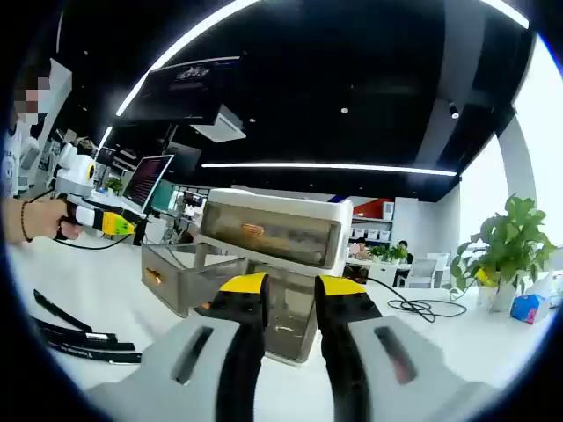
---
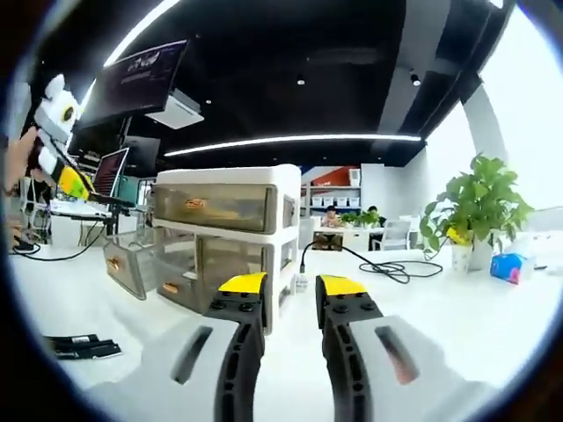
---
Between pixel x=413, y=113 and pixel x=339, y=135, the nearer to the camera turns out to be pixel x=413, y=113.
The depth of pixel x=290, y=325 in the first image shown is 0.19 meters.
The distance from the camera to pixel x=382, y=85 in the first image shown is 1.85 meters.
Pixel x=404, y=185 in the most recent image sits 4.61 meters from the camera.
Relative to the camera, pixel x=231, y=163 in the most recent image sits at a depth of 5.52 meters.
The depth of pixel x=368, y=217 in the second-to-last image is 4.89 meters.
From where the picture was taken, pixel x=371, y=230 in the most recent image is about 2.79 meters away.
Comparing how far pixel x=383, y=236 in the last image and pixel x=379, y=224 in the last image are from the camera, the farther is pixel x=379, y=224 in the last image.
